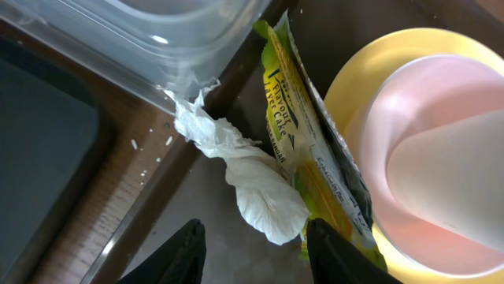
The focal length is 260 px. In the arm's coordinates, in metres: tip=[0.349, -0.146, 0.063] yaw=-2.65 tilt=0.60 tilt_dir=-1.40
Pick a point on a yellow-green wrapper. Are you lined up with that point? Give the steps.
Yellow-green wrapper: at (295, 142)
Going straight down, the gripper lands at: (230, 207)
Offset right in the image ≈ 0.032 m
Offset up in the image ≈ 0.039 m
Image right, in the arm's axes = (cos(yaw), sin(yaw)) = (cos(-2.65), sin(-2.65)) = (-0.882, -0.472)
Image up, in the arm's axes = (-sin(yaw), cos(yaw)) = (0.472, -0.882)
Move = offset right · image right + offset up · image up = 0.032 · (-0.882, -0.472) + 0.039 · (0.472, -0.882) = (-0.010, -0.050) m
New position = tip + move = (0.349, -0.146) + (-0.010, -0.050) = (0.339, -0.196) m
Distance to move = √((-0.010)² + (-0.050)²) = 0.051 m
Lined up (within 0.02 m)? 0.051 ≥ 0.02, so no
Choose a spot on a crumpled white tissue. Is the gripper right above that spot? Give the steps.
Crumpled white tissue: at (245, 181)
Going straight down, the gripper lands at: (230, 207)
Offset right in the image ≈ 0.004 m
Offset up in the image ≈ 0.017 m
Image right, in the arm's axes = (cos(yaw), sin(yaw)) = (cos(-2.65), sin(-2.65)) = (-0.882, -0.472)
Image up, in the arm's axes = (-sin(yaw), cos(yaw)) = (0.472, -0.882)
Move = offset right · image right + offset up · image up = 0.004 · (-0.882, -0.472) + 0.017 · (0.472, -0.882) = (0.004, -0.017) m
New position = tip + move = (0.349, -0.146) + (0.004, -0.017) = (0.353, -0.163) m
Distance to move = √(0.004² + (-0.017)²) = 0.017 m
Lined up (within 0.02 m)? 0.017 < 0.02, so yes
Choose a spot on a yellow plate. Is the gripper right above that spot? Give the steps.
Yellow plate: at (350, 79)
Going straight down, the gripper lands at: (230, 207)
Offset right in the image ≈ 0.076 m
Offset up in the image ≈ 0.083 m
Image right, in the arm's axes = (cos(yaw), sin(yaw)) = (cos(-2.65), sin(-2.65)) = (-0.882, -0.472)
Image up, in the arm's axes = (-sin(yaw), cos(yaw)) = (0.472, -0.882)
Move = offset right · image right + offset up · image up = 0.076 · (-0.882, -0.472) + 0.083 · (0.472, -0.882) = (-0.028, -0.109) m
New position = tip + move = (0.349, -0.146) + (-0.028, -0.109) = (0.321, -0.255) m
Distance to move = √((-0.028)² + (-0.109)²) = 0.113 m
Lined up (within 0.02 m)? 0.113 ≥ 0.02, so no
